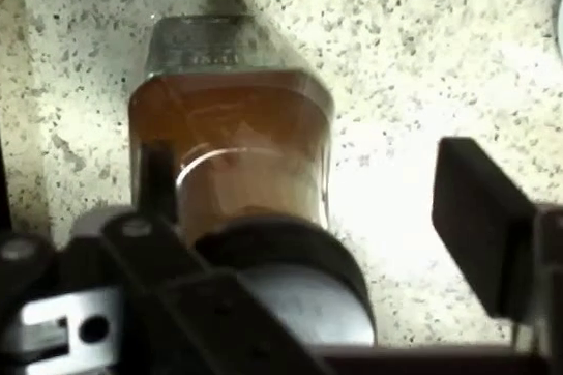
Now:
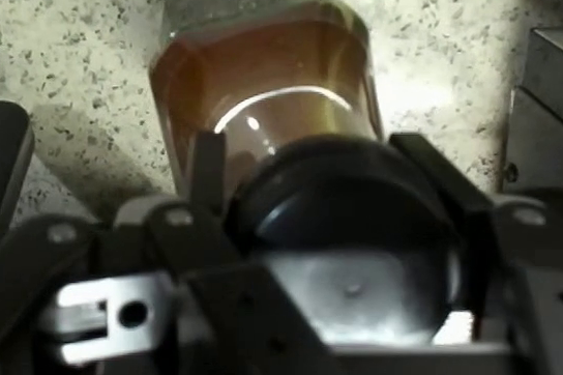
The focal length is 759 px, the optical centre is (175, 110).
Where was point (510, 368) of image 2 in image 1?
on the gripper
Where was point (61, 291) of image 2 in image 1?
on the gripper
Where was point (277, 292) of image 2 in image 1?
on the gripper
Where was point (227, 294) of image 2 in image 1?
on the gripper
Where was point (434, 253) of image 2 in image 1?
on the gripper
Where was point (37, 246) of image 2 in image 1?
on the gripper
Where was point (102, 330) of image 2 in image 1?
on the gripper
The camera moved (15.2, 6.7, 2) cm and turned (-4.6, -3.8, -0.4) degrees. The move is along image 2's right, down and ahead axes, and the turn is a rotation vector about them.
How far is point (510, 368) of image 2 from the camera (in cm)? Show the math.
Same point in image 1: it moves with the camera, so can't triangulate
Depth ≈ 8.7 cm
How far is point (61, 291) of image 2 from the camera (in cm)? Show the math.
Same point in image 1: it moves with the camera, so can't triangulate
Depth ≈ 10.6 cm
